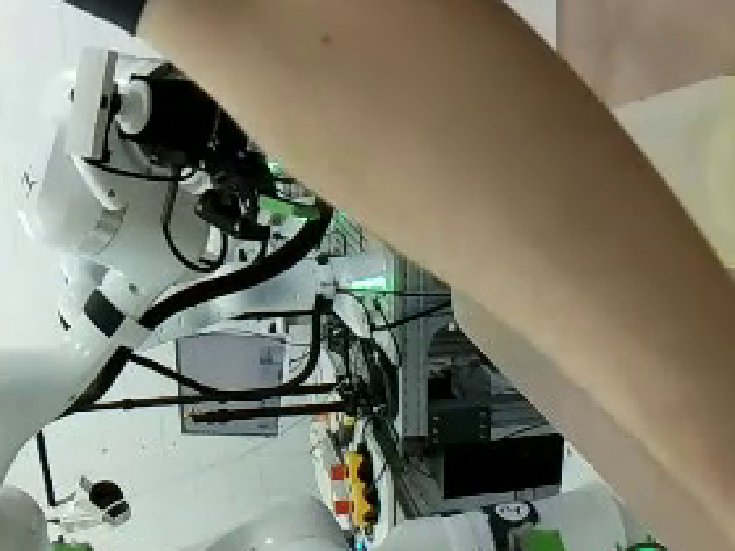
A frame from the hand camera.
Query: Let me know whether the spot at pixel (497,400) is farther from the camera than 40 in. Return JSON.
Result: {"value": true}
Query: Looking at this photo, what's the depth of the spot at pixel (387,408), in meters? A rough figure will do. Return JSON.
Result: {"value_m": 2.18}
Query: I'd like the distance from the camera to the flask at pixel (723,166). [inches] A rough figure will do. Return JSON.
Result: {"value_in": 21}
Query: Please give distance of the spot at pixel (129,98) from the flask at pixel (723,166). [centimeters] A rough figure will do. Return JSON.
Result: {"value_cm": 41}
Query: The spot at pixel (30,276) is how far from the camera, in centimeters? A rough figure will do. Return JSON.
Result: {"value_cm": 460}
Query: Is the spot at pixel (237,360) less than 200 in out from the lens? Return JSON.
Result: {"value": true}
